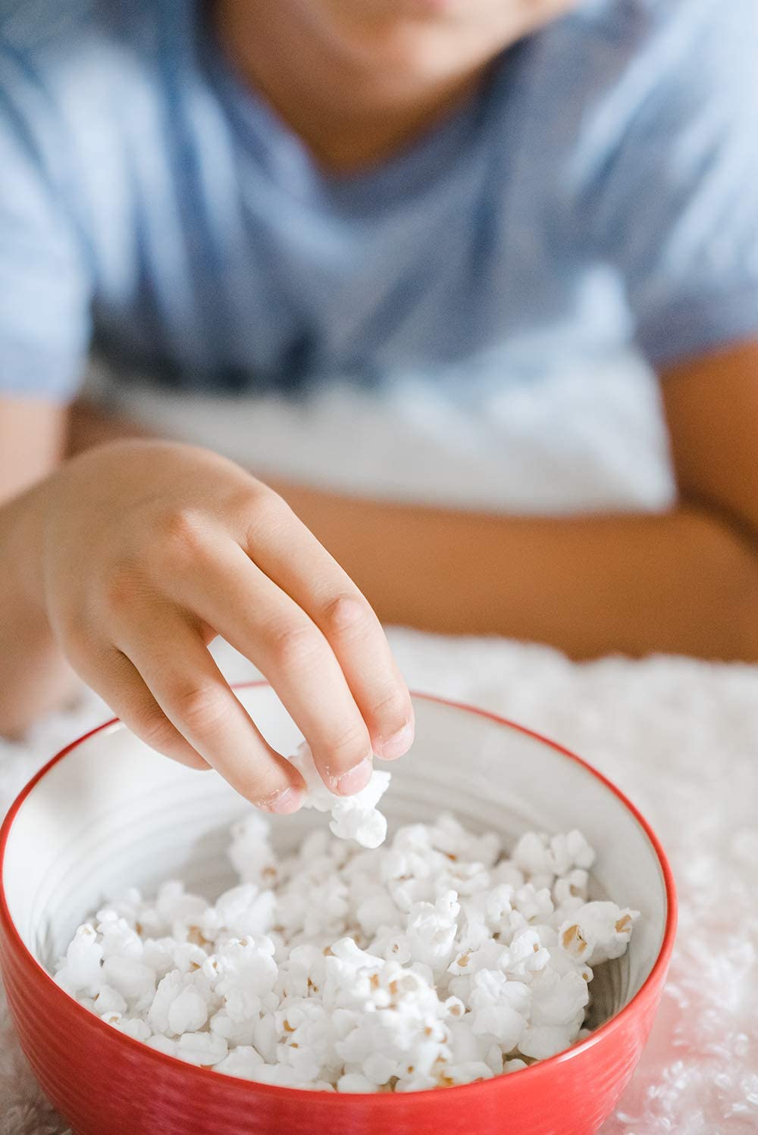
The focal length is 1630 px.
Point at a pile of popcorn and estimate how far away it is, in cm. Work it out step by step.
Pixel: (360, 955)
Endpoints: (56, 977), (628, 936)
Size in the image = √((628 − 56)² + (977 − 936)²) = 573 px
Physical size ≈ 13.0 cm
Distance from the camera = focal length × physical size ÷ size in the image = 1630 × 13.0 ÷ 573 = 37.0 cm
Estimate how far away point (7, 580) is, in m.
0.475
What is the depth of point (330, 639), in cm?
37.5
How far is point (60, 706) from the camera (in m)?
0.497
